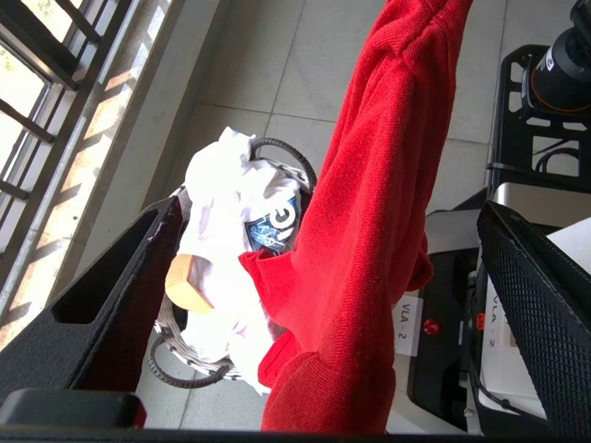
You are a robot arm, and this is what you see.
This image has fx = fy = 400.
- between pixel (x=467, y=122) and pixel (x=529, y=178) which is further from camera
- Pixel (x=467, y=122).
